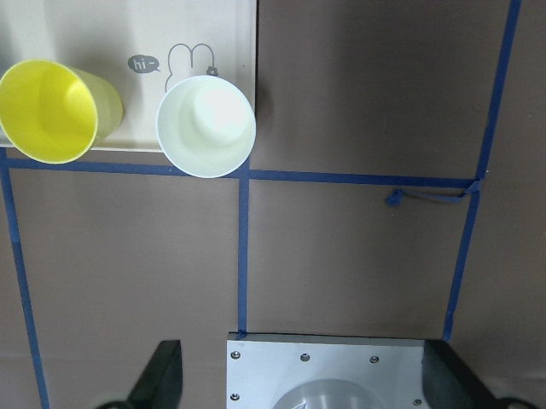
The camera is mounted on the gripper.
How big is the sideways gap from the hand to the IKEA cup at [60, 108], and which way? left by 8.1 in
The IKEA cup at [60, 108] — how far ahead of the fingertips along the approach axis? 8.1 in
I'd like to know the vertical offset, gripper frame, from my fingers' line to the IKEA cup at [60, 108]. up by 4.8 in
